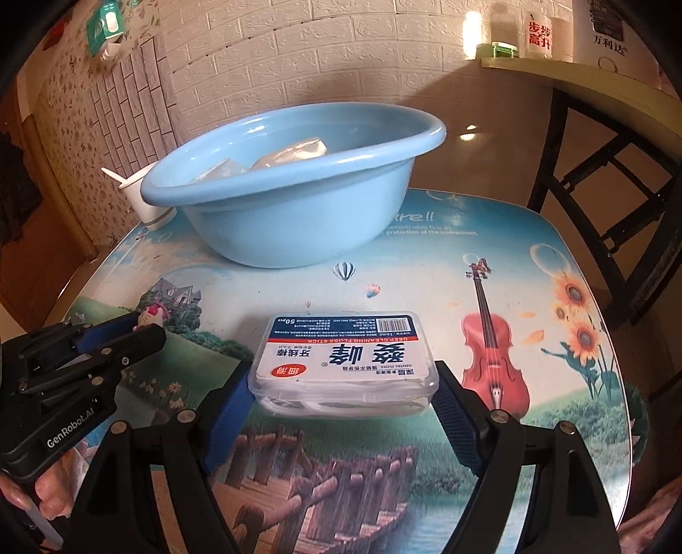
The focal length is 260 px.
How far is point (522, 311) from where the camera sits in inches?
6.03

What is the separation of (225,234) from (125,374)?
0.135 meters

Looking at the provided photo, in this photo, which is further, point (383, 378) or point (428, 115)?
point (428, 115)

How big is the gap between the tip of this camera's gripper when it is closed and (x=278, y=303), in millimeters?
72

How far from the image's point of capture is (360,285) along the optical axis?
18.2 centimetres

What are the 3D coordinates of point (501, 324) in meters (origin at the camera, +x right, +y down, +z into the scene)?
(0.106, 0.021, 0.149)

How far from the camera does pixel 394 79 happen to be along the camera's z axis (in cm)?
45.1

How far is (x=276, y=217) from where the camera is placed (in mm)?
139

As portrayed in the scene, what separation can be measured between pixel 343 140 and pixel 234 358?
0.264 meters

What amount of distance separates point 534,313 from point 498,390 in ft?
0.235

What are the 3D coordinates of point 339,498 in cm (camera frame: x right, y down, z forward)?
(-0.1, 9.5, 9.3)

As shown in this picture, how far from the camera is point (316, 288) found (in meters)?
0.183

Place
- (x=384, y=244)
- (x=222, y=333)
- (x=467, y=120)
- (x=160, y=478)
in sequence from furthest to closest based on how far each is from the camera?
(x=467, y=120) → (x=384, y=244) → (x=222, y=333) → (x=160, y=478)

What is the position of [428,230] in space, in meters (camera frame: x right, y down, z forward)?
(0.077, -0.056, 0.221)

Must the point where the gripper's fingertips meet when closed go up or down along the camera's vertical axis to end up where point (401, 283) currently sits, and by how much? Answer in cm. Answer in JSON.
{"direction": "up", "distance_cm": 4.3}

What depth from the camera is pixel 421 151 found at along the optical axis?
0.393 feet

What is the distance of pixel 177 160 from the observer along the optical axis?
0.192 meters

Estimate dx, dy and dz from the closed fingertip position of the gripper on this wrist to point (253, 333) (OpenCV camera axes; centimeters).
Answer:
(-5.8, -1.0, 3.2)

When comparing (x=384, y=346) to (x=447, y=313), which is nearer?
(x=384, y=346)

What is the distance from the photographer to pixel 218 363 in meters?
0.147

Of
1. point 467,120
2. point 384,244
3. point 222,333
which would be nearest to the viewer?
point 222,333

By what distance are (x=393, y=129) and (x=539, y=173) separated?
0.465 meters

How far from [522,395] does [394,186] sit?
155 millimetres

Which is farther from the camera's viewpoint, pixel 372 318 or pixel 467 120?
pixel 467 120

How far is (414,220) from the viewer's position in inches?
9.15

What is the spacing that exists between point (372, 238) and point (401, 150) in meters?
0.091

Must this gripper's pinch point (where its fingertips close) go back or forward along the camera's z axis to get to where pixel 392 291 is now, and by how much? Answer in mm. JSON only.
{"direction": "forward", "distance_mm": 47}
